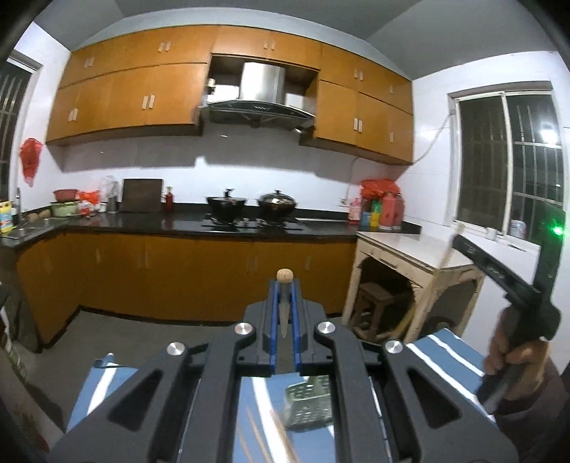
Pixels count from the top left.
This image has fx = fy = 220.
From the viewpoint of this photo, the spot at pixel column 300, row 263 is 159 cm away.
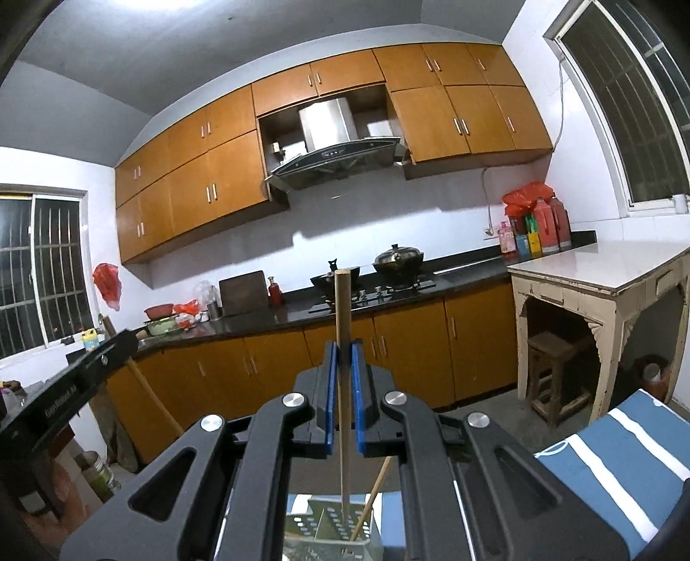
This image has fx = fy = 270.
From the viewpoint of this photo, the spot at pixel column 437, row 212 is 184 cm away.
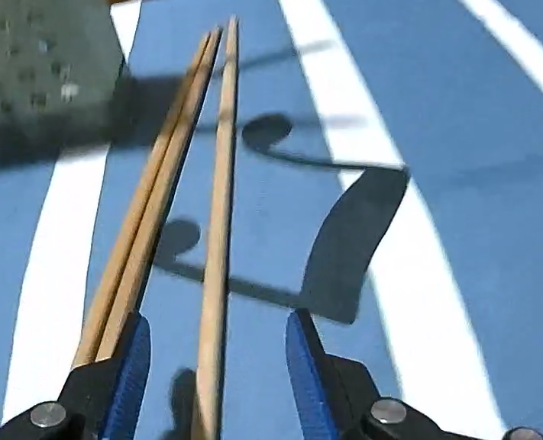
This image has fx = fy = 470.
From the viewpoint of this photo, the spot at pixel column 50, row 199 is 20 cm away.
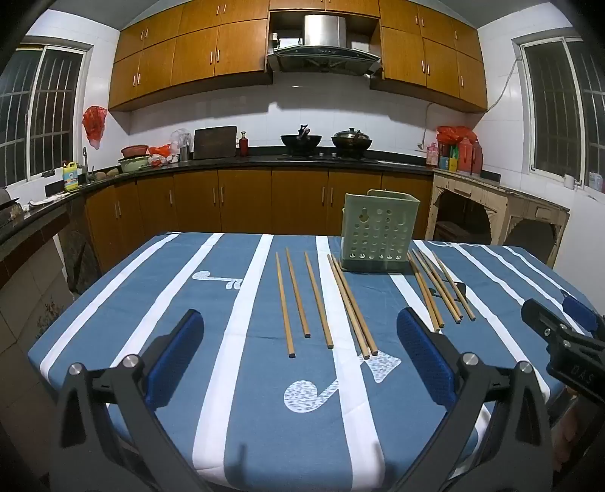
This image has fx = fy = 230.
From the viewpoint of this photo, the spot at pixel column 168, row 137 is 190 cm away.
